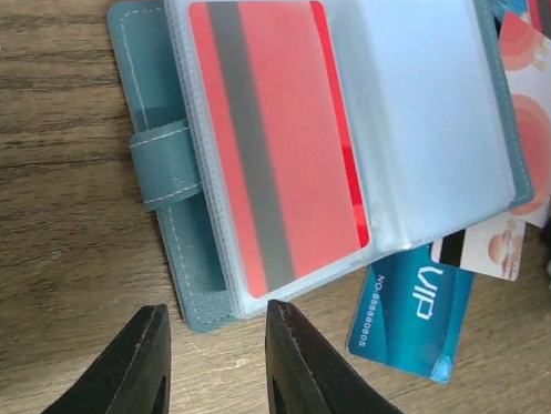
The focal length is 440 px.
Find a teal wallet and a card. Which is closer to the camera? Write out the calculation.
Teal wallet: at (161, 142), depth ≈ 12.1 cm
Card: at (409, 316), depth ≈ 16.9 cm
Comparison: 12.1 < 16.9
Answer: teal wallet
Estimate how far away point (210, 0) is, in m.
0.123
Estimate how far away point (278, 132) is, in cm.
13.2
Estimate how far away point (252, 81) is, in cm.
12.9
